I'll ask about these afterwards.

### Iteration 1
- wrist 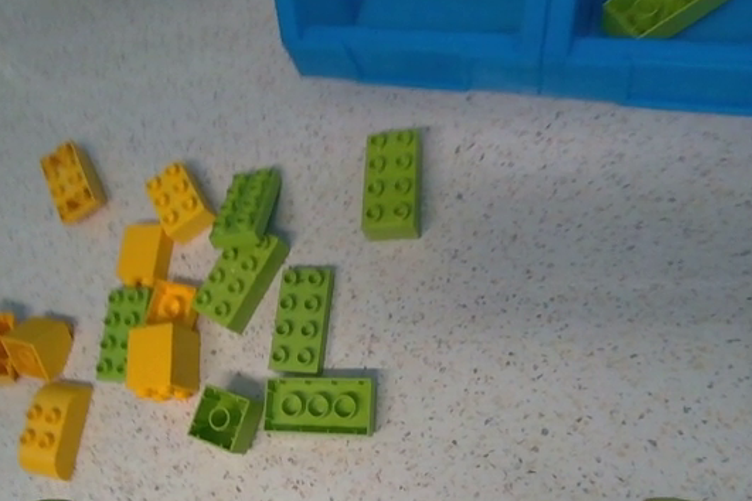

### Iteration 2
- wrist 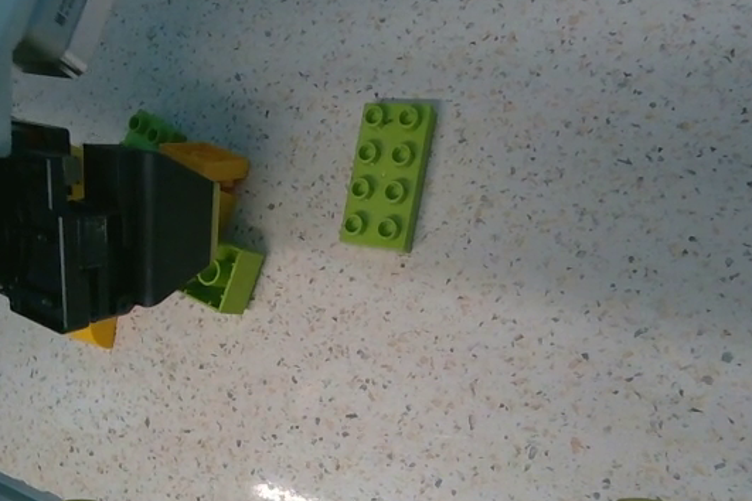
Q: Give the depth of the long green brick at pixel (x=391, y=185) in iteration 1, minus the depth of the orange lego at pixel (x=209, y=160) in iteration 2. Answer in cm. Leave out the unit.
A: 6.3
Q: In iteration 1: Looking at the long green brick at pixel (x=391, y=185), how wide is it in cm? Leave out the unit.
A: 3.3
